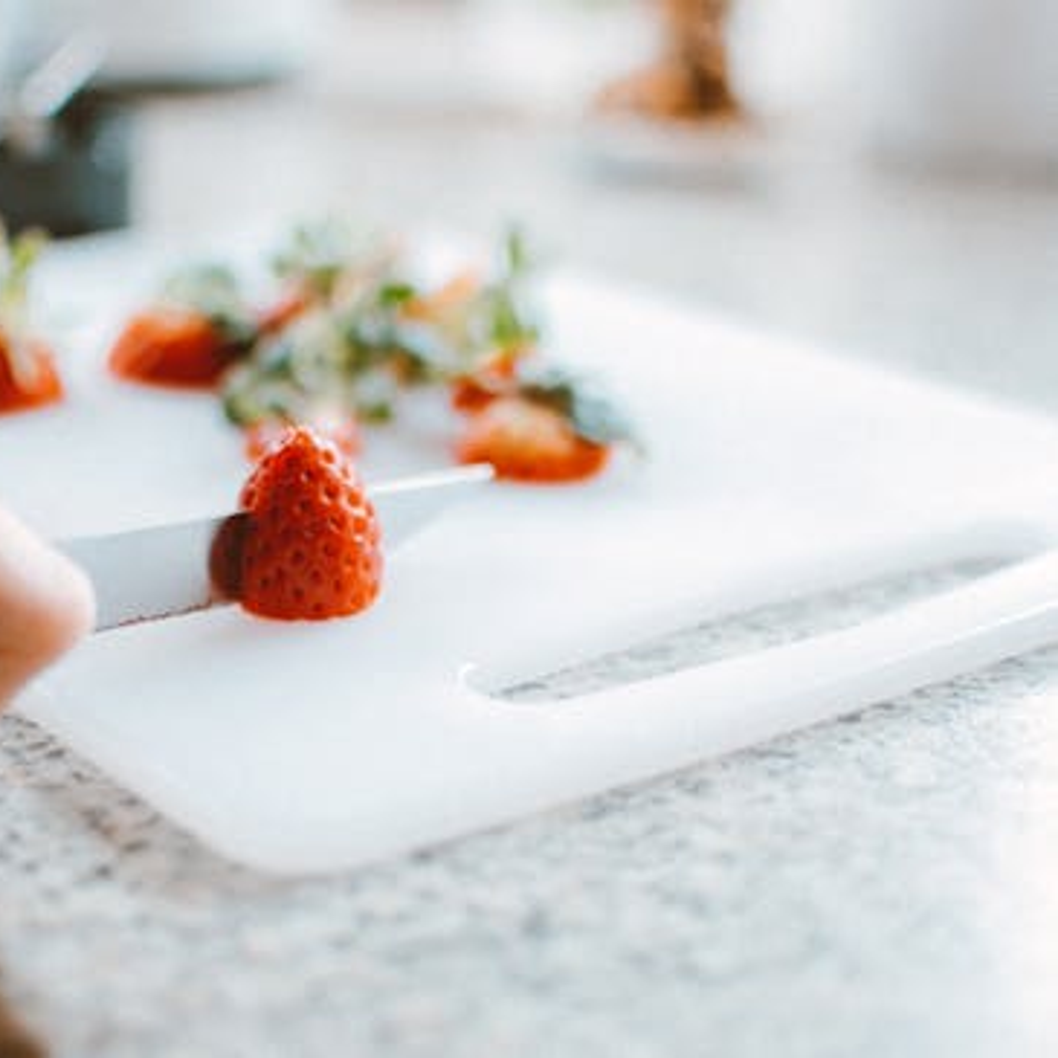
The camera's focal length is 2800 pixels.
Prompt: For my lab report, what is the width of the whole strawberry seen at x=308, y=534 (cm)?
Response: 2.3 centimeters

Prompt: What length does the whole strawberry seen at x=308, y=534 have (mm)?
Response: 33 millimeters

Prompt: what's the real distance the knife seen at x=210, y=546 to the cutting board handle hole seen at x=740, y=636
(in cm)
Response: 9.5 centimeters

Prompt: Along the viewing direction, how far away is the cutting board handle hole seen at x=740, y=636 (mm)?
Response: 494 millimeters

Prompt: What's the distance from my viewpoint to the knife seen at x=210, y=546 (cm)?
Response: 48.4 centimeters

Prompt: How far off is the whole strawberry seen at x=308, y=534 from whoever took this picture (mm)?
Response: 480 millimeters

